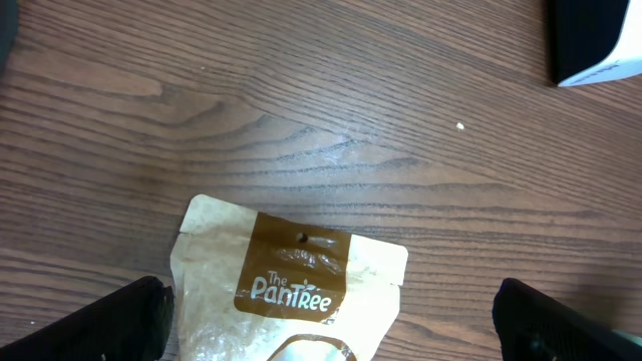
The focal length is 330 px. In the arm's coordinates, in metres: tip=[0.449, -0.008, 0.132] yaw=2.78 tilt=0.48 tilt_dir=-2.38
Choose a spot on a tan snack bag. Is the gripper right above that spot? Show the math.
Tan snack bag: pixel (288, 285)
Going straight down, the gripper lands at: (277, 224)
Offset right in the picture ≈ 0.005 m
Offset up in the picture ≈ -0.035 m
Picture right, in the arm's axes = (cos(yaw), sin(yaw)) = (cos(2.78), sin(2.78)) = (-0.935, 0.354)
Picture up, in the arm's axes = (-sin(yaw), cos(yaw)) = (-0.354, -0.935)
Move = offset right × picture right + offset up × picture up = 0.005 × (-0.935, 0.354) + (-0.035) × (-0.354, -0.935) = (0.008, 0.034) m
New position = tip + move = (0.449, -0.008) + (0.008, 0.034) = (0.457, 0.026) m
Distance to move = √(0.008² + 0.034²) = 0.035 m
Lined up (within 0.02 m)? 0.035 ≥ 0.02, so no
